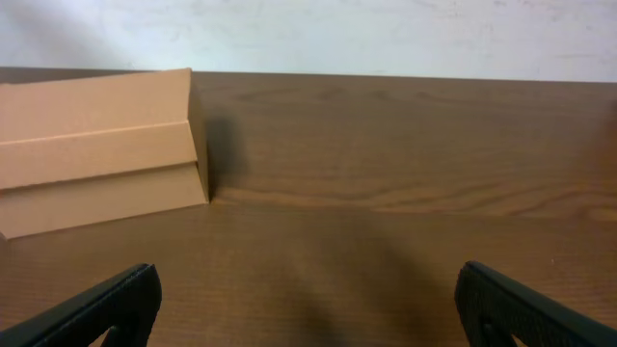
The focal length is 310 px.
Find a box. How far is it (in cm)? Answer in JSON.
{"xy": [103, 160], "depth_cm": 26.7}
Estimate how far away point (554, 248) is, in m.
0.29
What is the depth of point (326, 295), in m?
0.26
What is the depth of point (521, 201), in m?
0.34
